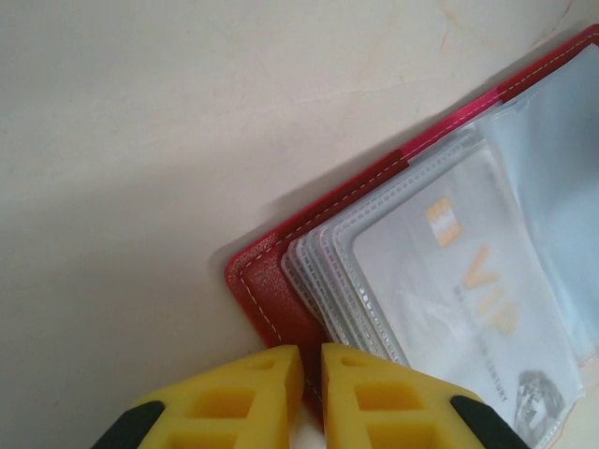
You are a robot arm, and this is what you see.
the card holder seen at <270, 296> offset from gripper (L/R):
Left by 9 millimeters
camera-to-card holder seen at <270, 296> distance:
88 millimeters
